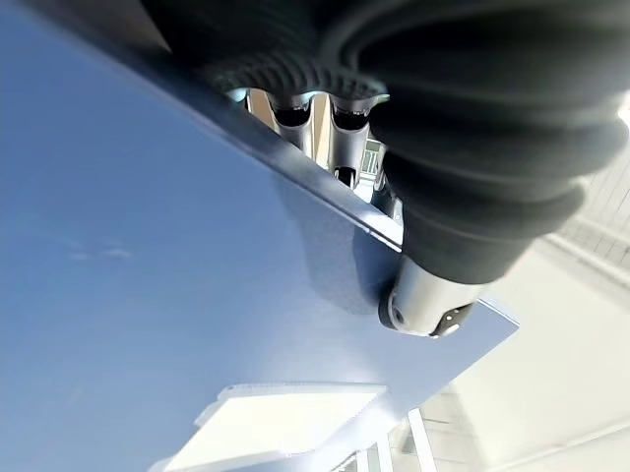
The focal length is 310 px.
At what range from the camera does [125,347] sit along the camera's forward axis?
0.095 meters

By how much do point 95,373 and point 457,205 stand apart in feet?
0.375

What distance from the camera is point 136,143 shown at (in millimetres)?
60

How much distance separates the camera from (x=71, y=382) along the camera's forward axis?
9.6 cm

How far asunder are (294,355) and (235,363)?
0.85 inches

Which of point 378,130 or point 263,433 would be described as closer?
point 378,130

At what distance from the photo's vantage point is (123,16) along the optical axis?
6.5 centimetres

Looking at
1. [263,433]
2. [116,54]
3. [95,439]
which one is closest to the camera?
[116,54]

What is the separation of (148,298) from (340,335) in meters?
0.068

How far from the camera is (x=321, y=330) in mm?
112

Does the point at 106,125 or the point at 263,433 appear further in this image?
the point at 263,433

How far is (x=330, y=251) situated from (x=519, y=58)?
0.063 meters

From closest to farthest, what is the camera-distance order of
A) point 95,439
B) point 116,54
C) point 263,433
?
1. point 116,54
2. point 95,439
3. point 263,433

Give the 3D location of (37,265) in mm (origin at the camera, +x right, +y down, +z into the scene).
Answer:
(-67, 3, 72)

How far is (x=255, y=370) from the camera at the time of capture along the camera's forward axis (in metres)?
0.117

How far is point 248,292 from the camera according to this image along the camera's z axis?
0.304ft

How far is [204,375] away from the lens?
0.112 m

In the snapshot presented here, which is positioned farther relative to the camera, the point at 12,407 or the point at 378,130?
the point at 12,407

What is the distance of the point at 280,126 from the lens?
14.0 cm

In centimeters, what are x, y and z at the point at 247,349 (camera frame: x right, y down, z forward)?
(-2.6, 3.4, 10.8)

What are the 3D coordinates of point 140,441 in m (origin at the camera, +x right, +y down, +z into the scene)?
(-0.073, 0.076, 0.124)

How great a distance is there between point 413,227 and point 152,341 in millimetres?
86
